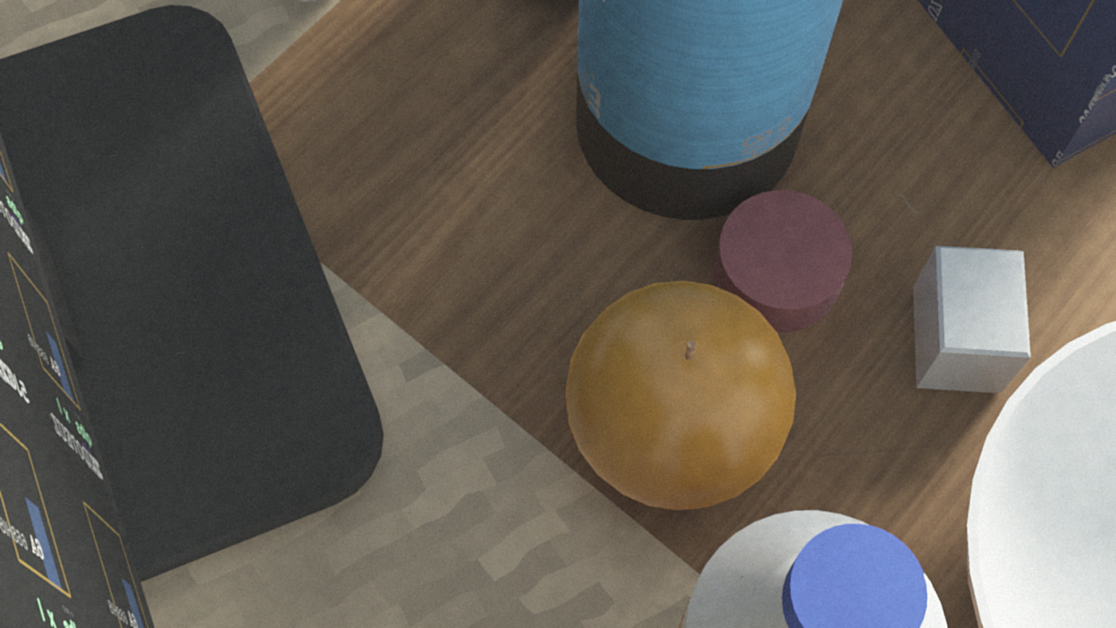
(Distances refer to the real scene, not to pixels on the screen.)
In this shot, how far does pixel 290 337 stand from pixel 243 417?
0.110 ft

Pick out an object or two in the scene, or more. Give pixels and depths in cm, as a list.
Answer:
- cap [784,257]: 52.3 cm

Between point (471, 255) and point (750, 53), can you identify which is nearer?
point (750, 53)

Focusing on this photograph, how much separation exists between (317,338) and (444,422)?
0.180ft

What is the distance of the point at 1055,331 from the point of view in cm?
53.6

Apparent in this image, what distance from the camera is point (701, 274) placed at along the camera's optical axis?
544mm

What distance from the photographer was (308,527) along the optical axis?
1.658ft

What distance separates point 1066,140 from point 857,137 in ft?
0.254

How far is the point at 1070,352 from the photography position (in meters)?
0.464

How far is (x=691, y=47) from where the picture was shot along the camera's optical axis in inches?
17.65

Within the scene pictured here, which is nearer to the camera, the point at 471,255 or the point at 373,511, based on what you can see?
the point at 373,511

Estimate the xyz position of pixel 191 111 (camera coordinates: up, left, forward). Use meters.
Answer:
(0.078, 0.141, 0.560)

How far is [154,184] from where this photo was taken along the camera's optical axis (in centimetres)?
54.7

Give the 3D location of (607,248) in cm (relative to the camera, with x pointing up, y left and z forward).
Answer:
(2.5, -1.9, 54.8)

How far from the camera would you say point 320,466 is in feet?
1.653

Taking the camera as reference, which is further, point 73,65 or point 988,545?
point 73,65

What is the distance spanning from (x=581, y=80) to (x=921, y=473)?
0.185m

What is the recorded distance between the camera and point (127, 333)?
523mm
